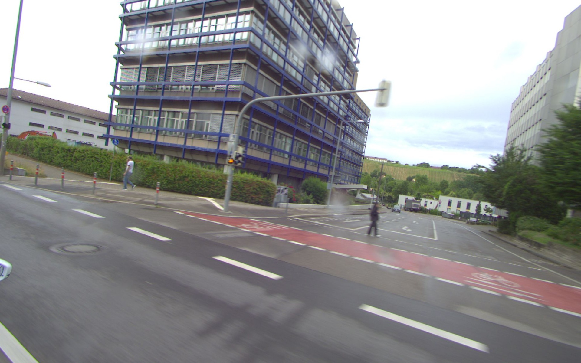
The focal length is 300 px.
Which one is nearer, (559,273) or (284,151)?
(559,273)

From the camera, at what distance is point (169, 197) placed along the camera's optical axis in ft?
49.8

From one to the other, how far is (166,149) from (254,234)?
2035 centimetres

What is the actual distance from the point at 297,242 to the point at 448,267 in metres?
4.47

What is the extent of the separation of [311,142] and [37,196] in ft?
90.5

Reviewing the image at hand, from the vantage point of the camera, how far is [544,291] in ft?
23.8

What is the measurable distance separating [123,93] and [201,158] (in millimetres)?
12629

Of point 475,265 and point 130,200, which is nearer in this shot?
point 475,265

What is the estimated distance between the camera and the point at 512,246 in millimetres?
20376

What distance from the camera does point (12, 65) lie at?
14.9 metres

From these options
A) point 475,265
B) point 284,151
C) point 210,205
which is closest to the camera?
point 475,265

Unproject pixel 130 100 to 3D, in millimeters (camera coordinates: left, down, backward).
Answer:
(15787, -8361, -29247)

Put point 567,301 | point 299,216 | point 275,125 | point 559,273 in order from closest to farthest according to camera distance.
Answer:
1. point 567,301
2. point 559,273
3. point 299,216
4. point 275,125

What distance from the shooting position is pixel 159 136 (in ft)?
88.8

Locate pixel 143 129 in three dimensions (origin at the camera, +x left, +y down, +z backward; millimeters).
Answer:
(14253, -5536, -28777)

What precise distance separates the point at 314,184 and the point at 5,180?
22.2m

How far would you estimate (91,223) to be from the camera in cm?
730

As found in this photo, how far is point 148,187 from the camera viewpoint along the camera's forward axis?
20023mm

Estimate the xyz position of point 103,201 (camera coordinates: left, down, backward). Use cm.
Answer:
(741, 44, -1172)

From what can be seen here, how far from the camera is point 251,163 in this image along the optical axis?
999 inches

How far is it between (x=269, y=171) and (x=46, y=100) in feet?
257

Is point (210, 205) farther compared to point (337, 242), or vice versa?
point (210, 205)

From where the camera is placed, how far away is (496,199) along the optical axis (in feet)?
97.6
